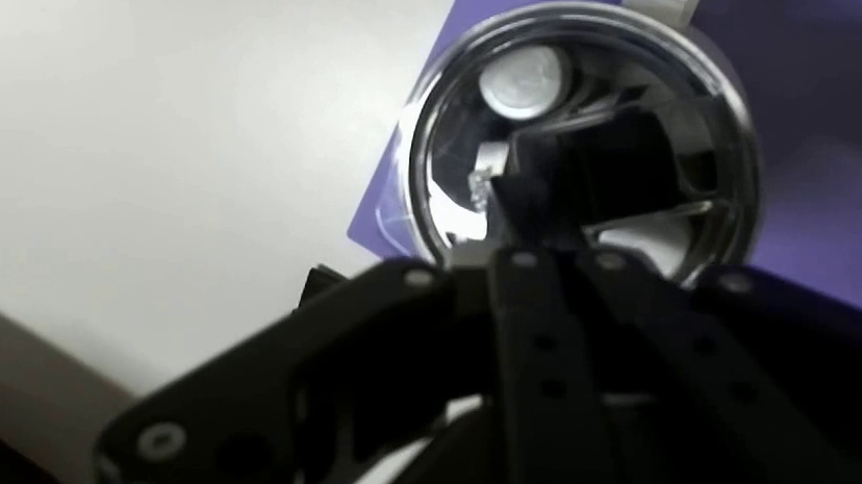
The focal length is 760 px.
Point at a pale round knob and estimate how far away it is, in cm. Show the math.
Pixel: (524, 83)
Edges: (487, 104), (566, 61)
Apparent size = sqrt((566 - 487)^2 + (104 - 61)^2) = 90 px
True size ≈ 2.2 cm
Depth = focal length * true size / apparent size = 760 * 2.2 / 90 = 18.6 cm
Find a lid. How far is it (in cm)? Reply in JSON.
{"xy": [602, 37], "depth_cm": 17.6}
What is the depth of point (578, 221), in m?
0.17
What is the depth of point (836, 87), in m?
0.24
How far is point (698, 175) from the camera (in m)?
0.17
